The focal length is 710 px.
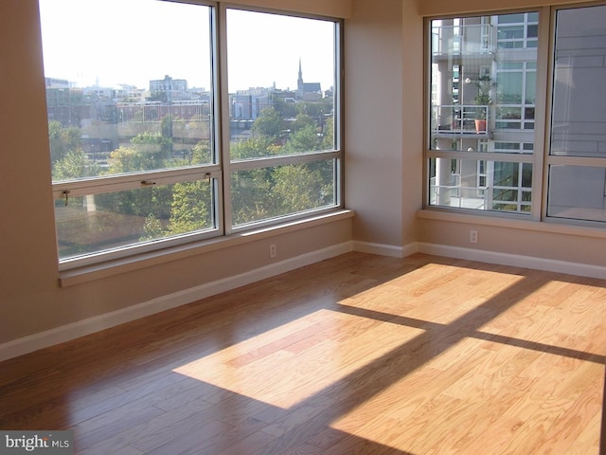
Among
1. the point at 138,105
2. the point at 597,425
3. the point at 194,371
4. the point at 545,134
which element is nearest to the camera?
the point at 597,425

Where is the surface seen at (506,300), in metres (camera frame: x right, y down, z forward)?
(1.38, 0.49, 4.86)

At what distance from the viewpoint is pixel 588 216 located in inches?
217

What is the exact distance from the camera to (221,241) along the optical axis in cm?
504

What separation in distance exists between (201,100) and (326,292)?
1603 millimetres

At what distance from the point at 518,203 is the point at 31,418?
162 inches

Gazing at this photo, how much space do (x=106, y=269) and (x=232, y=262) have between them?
1127 millimetres

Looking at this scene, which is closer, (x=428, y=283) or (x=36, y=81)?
(x=36, y=81)

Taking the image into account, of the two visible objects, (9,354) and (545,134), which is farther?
(545,134)

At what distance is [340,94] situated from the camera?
6.16m

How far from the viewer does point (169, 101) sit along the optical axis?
4727mm

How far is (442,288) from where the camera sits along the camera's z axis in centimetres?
516

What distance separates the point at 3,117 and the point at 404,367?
8.10ft

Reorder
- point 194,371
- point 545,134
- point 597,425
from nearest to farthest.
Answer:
point 597,425, point 194,371, point 545,134

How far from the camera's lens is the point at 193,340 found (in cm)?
414

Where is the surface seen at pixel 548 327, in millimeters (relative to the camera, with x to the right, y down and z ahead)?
(1480, 602, 4301)

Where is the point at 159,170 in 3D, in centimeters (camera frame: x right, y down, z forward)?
(-94, -38, 470)

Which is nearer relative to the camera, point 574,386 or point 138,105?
point 574,386

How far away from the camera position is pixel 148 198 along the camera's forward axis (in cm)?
462

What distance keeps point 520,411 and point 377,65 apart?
138 inches

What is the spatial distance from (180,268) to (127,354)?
0.96 m

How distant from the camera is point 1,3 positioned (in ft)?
12.0

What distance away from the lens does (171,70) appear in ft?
15.4
